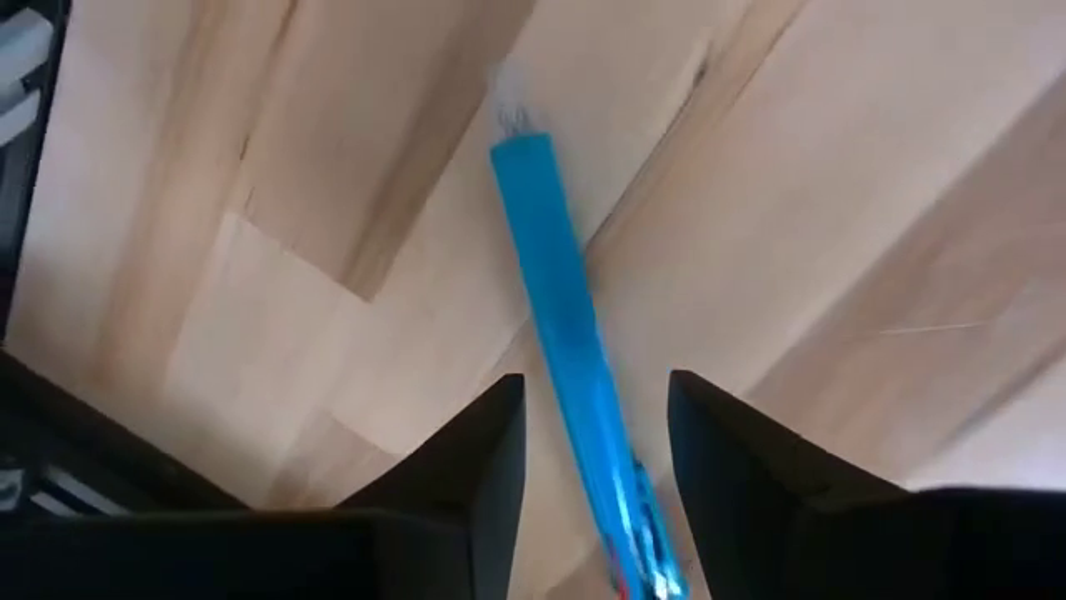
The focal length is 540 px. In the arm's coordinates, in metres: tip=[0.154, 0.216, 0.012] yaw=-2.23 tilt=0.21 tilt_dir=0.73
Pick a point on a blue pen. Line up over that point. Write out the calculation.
Blue pen: pixel (567, 340)
Where the gripper would land: (604, 365)
Offset right in the image ~ -0.008 m
Offset up in the image ~ 0.006 m
Image right, in the arm's axes = (cos(yaw), sin(yaw)) = (cos(-2.23), sin(-2.23)) = (-0.612, -0.790)
Image up, in the arm's axes = (-sin(yaw), cos(yaw)) = (0.790, -0.612)
Move = offset right * image right + offset up * image up = -0.008 * (-0.612, -0.790) + 0.006 * (0.790, -0.612) = (0.010, 0.003) m
Target = tip + move = (0.154, 0.216) + (0.010, 0.003) = (0.164, 0.219) m
Distance to move = sqrt(0.010**2 + 0.003**2) = 0.010 m
Lined up already (within 0.02 m)? 0.010 < 0.02, so yes
